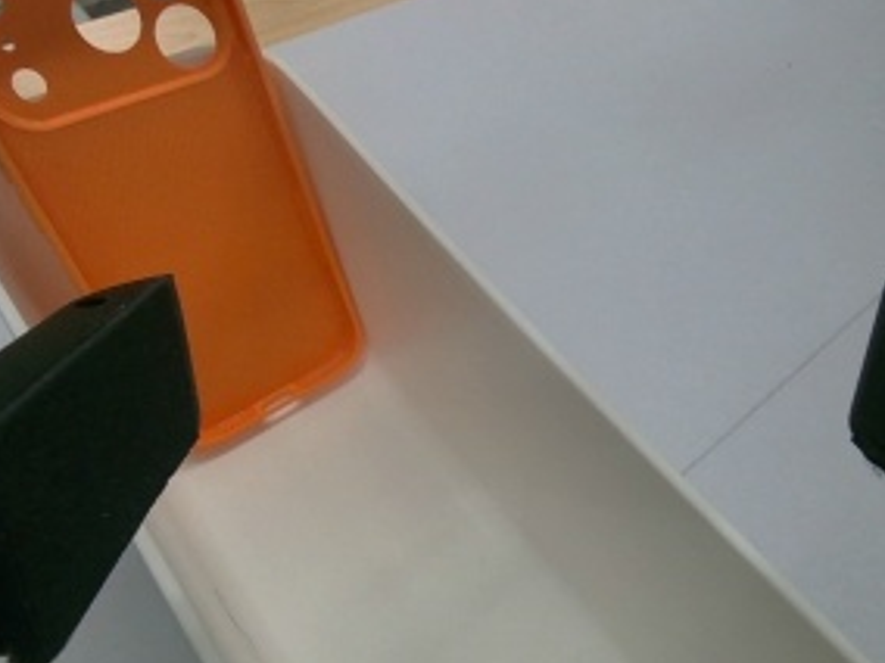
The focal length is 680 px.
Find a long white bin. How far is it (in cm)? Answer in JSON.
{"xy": [440, 564], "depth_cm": 21.9}
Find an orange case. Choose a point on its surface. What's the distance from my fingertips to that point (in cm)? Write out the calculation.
Where the fingertips would meet: at (510, 329), depth ≈ 10.8 cm
Orange case: at (148, 154), depth ≈ 19.3 cm
Forward = object depth - fingertip depth = 19.3 - 10.8 = 8.5 cm
Right of the fingertips ≈ -10.0 cm
Down from the fingertips ≈ -5.4 cm
Straight-line distance = √(forward² + right² + down²) = √(8.5² + (-10.0)² + (-5.4)²) = 14.2 cm
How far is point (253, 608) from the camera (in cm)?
20.6
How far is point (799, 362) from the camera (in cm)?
28.3
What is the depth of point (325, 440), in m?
0.238
